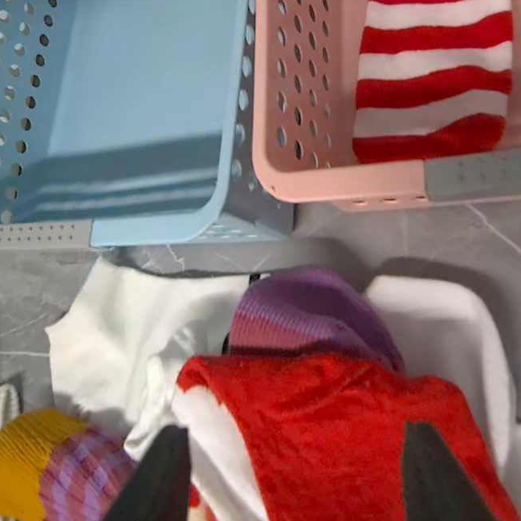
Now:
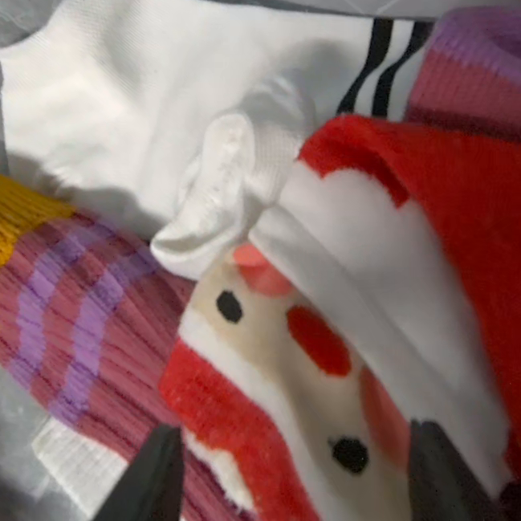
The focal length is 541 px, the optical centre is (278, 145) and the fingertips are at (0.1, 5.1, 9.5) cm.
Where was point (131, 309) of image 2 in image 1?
[111, 488]
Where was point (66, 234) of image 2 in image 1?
[79, 443]
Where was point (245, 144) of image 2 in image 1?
[165, 373]
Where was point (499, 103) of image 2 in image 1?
[270, 337]
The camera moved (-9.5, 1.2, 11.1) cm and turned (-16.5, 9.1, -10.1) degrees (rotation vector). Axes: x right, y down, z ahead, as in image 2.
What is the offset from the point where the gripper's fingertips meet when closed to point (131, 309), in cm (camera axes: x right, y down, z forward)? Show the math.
In image 1: (111, 488)
Lens distortion: small
With the camera's turn undone = (111, 488) rotated by (16.5, -9.1, 10.1) degrees = (-4, 276)
Shift in x = -4 - 131 = -135 px
Pixels from centre = -4 - 278 = -282 px
Depth = (focal length * move right - pixels from centre * move ahead) / shift = (541 * (-9.5) - (-282) * 11.1) / (-135) = (-5139.5 - (-3130.2)) / (-135) = -2009.3 / (-135) = 14.9 cm
Right of the camera ≈ -4.1 cm
Down from the camera ≈ 4.2 cm
From the fingertips = (right, down, depth) - fingertips = (-4.1, 4.2, 14.9) - (0.1, 5.1, 9.5) = (-4.2, -0.9, 5.4) cm
Would the fingertips close on that exact spot? no
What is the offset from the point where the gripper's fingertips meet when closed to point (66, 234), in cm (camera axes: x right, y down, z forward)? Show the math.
In image 1: (79, 443)
Lens distortion: small
With the camera's turn undone = (79, 443) rotated by (16.5, -9.1, 10.1) degrees = (-35, 234)
Shift in x = -35 - 66 = -101 px
Pixels from centre = -35 - 278 = -313 px
Depth = (focal length * move right - pixels from centre * move ahead) / shift = (541 * (-9.5) - (-313) * 11.1) / (-101) = (-5139.5 - (-3474.3)) / (-101) = -1665.2 / (-101) = 16.5 cm
Right of the camera ≈ -6.5 cm
Down from the camera ≈ 2.5 cm
From the fingertips = (right, down, depth) - fingertips = (-6.5, 2.5, 16.5) - (0.1, 5.1, 9.5) = (-6.6, -2.6, 7.0) cm
Would the fingertips close on that exact spot? no
